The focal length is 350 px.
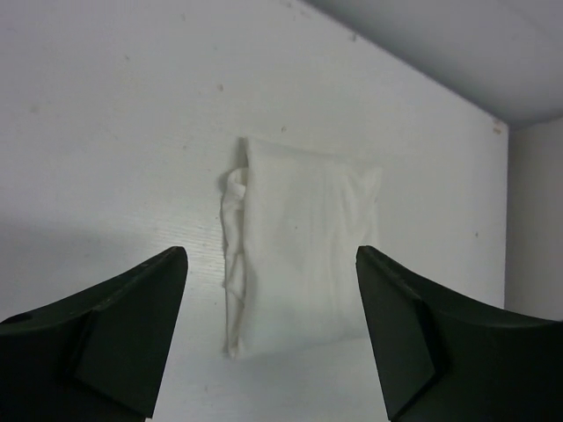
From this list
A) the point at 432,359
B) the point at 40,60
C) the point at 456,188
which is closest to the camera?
the point at 432,359

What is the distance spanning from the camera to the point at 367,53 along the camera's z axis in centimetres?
51.2

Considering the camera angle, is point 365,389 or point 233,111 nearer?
point 233,111

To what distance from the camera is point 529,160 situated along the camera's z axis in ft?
2.42

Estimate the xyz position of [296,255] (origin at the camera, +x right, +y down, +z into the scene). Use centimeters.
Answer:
(1.4, 4.6, 39.7)

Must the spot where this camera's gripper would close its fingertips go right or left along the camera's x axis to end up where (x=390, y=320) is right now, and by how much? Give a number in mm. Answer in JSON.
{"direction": "right", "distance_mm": 38}

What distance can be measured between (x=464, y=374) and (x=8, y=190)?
343mm

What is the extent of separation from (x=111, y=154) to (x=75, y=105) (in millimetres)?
52

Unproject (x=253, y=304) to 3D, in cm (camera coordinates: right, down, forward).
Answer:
(-3.2, 9.5, 36.9)

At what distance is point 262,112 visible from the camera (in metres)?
0.41

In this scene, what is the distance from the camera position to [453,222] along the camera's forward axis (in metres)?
0.59

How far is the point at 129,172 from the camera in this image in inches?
12.96

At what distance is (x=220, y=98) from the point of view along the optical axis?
0.38 metres

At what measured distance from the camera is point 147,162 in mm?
339

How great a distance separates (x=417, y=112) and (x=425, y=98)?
0.118ft

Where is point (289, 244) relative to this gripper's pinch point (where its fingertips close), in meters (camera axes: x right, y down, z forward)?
(0.013, 0.017, 0.246)

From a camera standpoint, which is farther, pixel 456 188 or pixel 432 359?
pixel 456 188

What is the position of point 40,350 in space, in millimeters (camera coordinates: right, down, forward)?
(-44, 25, 62)

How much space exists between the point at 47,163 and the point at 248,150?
0.19 m

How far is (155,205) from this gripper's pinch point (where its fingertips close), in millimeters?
227

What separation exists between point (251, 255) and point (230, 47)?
0.784ft

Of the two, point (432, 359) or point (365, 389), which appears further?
point (365, 389)

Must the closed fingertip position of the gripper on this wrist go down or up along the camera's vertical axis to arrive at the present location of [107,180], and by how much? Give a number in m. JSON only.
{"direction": "up", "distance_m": 0.049}

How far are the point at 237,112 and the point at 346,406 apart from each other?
397mm

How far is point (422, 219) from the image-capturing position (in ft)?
1.81

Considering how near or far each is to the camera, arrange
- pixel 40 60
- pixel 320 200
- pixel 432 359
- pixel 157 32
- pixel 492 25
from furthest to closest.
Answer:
1. pixel 492 25
2. pixel 320 200
3. pixel 157 32
4. pixel 40 60
5. pixel 432 359

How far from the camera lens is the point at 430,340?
0.07 m
